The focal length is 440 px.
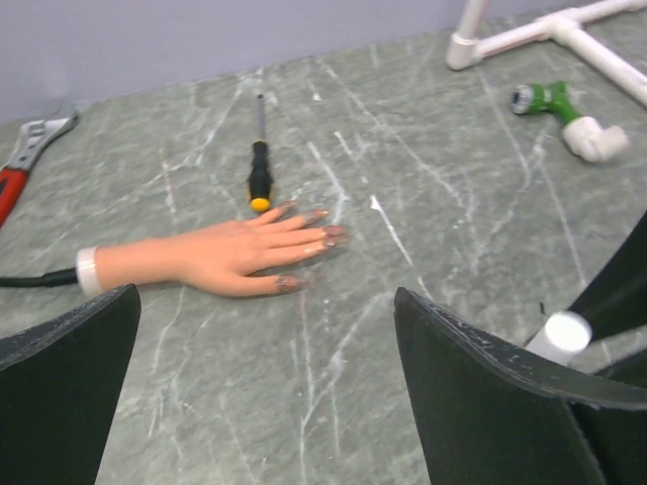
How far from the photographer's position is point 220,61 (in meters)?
0.610

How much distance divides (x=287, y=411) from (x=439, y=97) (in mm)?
465

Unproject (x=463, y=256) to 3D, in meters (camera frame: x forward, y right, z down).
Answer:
(0.484, 0.149, 0.015)

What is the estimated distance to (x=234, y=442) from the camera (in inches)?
14.36

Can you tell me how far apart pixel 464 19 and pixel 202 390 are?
0.565 metres

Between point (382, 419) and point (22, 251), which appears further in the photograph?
point (22, 251)

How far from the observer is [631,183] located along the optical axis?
556mm

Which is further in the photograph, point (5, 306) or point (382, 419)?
point (5, 306)

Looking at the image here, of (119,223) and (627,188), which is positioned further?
(627,188)

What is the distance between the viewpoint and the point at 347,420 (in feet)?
1.255

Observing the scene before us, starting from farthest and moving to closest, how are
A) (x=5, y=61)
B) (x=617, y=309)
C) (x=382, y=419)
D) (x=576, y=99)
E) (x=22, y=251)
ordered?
(x=576, y=99), (x=5, y=61), (x=22, y=251), (x=382, y=419), (x=617, y=309)

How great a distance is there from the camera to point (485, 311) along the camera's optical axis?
0.449 m

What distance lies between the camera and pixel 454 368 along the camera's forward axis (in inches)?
4.04

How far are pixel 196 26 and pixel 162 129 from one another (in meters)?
0.143

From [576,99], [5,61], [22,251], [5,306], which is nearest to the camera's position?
[5,306]

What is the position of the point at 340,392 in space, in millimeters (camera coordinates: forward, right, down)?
(395, 14, 135)

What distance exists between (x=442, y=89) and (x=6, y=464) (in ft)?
2.146

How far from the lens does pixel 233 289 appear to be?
16.51 inches

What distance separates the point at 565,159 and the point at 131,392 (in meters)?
0.566

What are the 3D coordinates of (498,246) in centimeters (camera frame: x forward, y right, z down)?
(49.3, 19.0, 0.4)

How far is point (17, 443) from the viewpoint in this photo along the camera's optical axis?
0.249 feet

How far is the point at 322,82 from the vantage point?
2.053ft

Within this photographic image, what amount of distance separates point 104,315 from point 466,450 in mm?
92
